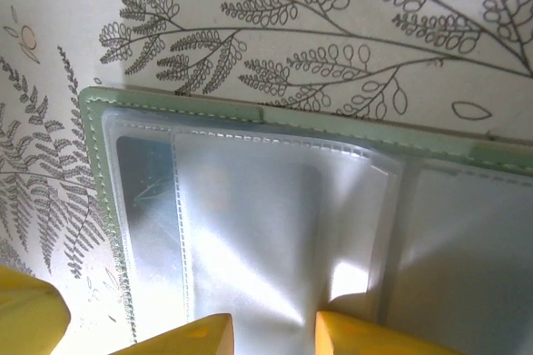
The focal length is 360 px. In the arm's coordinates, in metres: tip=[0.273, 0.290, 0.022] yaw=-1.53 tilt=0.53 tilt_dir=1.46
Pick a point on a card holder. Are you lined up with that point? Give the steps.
Card holder: pixel (279, 213)
Spot straight below the gripper: (288, 313)
Gap right in the image ~ -0.002 m
Gap up in the image ~ 0.031 m
Image right, in the arm's axes = (cos(yaw), sin(yaw)) = (cos(-1.53), sin(-1.53)) = (0.041, -0.999)
Image up, in the arm's axes = (-sin(yaw), cos(yaw)) = (0.999, 0.041)
Move = gap right * image right + gap up * image up = -0.002 * (0.041, -0.999) + 0.031 * (0.999, 0.041) = (0.031, 0.003) m
Goal = tip + move = (0.273, 0.290) + (0.031, 0.003) = (0.304, 0.293) m
Length of the move = sqrt(0.031**2 + 0.003**2) = 0.031 m
Lined up (within 0.02 m)? 0.031 >= 0.02, so no
